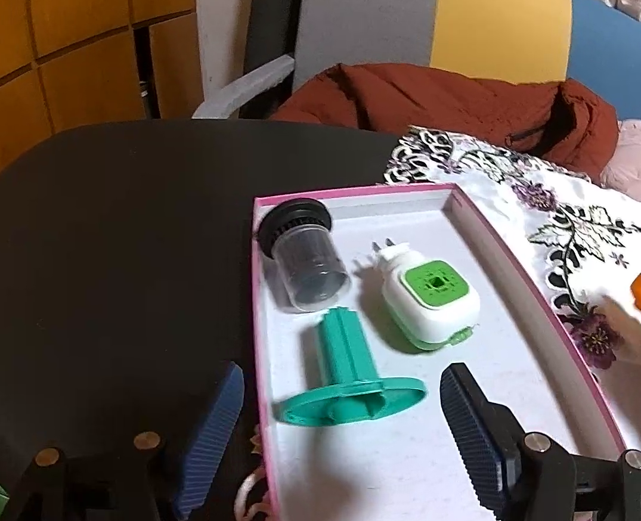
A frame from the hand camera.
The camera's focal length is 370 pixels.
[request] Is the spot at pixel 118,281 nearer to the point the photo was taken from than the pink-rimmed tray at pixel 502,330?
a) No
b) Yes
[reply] a) No
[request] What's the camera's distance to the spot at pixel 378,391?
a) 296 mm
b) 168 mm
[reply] b) 168 mm
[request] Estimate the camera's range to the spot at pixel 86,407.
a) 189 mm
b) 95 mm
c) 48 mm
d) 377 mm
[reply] a) 189 mm
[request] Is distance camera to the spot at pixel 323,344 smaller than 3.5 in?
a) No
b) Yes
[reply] a) No
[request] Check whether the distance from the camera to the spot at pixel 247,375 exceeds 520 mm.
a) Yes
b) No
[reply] b) No
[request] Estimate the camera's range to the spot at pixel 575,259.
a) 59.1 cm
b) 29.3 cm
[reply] b) 29.3 cm
